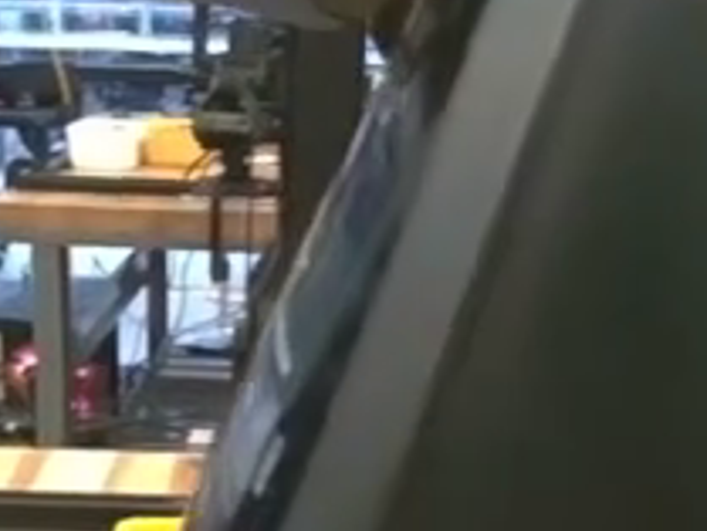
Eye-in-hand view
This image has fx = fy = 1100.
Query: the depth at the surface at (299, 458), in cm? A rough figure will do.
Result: 7 centimeters
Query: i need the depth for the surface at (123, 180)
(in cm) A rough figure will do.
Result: 200 centimeters
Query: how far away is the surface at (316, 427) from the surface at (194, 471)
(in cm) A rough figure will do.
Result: 67 centimeters
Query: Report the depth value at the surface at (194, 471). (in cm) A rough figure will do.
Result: 72 centimeters
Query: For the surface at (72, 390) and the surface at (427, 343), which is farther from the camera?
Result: The surface at (72, 390)
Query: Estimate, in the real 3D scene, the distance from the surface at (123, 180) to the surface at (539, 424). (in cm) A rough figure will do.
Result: 199 centimeters
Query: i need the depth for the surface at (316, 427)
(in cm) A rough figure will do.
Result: 7 centimeters
